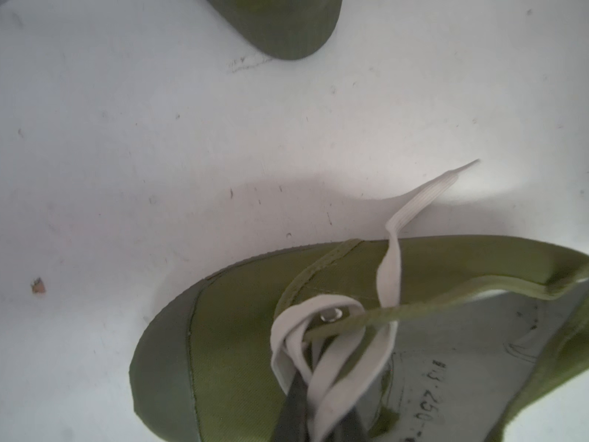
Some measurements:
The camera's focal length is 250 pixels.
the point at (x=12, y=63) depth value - 17 centimeters
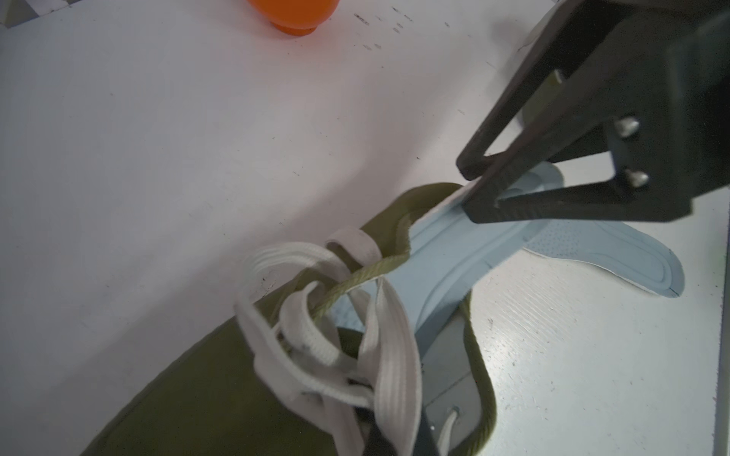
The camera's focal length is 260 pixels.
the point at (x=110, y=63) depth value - 22 centimeters
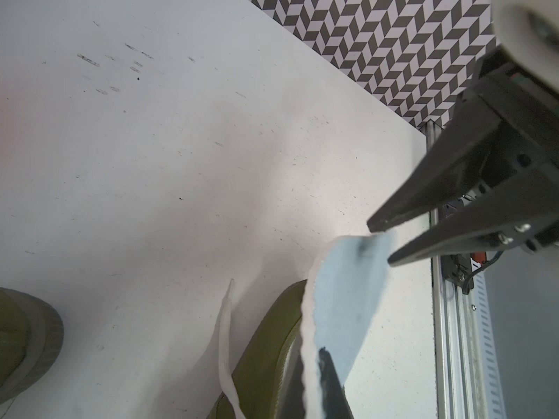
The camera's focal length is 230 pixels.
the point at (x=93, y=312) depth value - 20 centimeters
